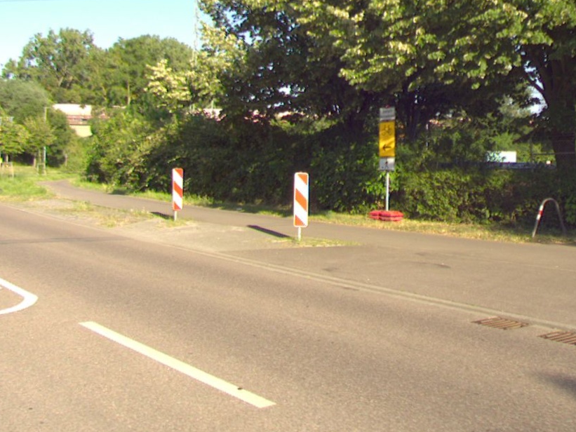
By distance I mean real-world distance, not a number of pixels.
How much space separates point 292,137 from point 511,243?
1248 cm

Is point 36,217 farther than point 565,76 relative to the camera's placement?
Yes

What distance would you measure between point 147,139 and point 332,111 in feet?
44.3

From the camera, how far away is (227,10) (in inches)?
943

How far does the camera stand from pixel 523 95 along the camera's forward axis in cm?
2316

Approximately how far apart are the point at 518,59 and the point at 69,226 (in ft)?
37.4

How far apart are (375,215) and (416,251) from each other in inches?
295

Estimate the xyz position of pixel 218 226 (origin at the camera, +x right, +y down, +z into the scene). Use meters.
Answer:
(-1.56, 0.21, 16.69)

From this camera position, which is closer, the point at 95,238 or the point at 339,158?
the point at 95,238

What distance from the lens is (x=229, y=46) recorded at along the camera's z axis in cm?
2259

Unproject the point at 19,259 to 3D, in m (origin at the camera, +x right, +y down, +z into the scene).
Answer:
(-3.86, 0.58, 11.01)

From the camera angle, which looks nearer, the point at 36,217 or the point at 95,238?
the point at 95,238

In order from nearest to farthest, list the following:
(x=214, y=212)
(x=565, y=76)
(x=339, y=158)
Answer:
(x=565, y=76) → (x=339, y=158) → (x=214, y=212)

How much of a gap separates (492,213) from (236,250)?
679 centimetres

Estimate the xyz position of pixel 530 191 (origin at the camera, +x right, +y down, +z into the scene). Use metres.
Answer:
(5.36, -0.50, 14.99)

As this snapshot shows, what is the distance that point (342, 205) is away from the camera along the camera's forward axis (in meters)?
20.2

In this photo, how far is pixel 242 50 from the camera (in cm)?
2287

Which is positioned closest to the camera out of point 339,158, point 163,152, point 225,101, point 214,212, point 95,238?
point 95,238

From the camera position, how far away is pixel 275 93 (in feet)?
80.8

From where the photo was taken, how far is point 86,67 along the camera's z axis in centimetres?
7495

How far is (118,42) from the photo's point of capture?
74.4 meters

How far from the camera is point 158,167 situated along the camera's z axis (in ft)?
101

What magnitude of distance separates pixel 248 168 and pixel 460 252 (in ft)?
42.1
